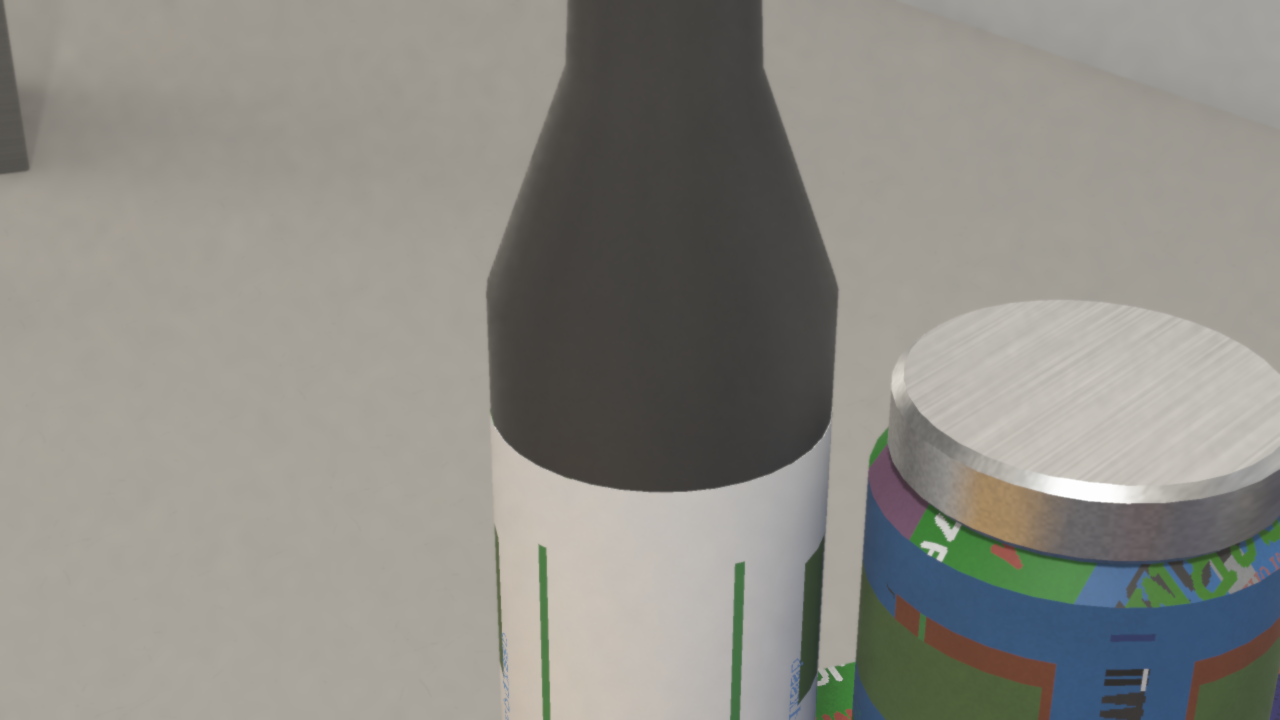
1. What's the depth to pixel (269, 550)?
80.6in
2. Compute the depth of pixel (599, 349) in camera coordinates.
12.2in
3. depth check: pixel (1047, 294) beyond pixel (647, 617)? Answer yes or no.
Yes
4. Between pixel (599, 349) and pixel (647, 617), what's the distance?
2.0in
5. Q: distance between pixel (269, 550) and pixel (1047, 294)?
43.4in
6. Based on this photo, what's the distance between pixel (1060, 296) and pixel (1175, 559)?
90.9in
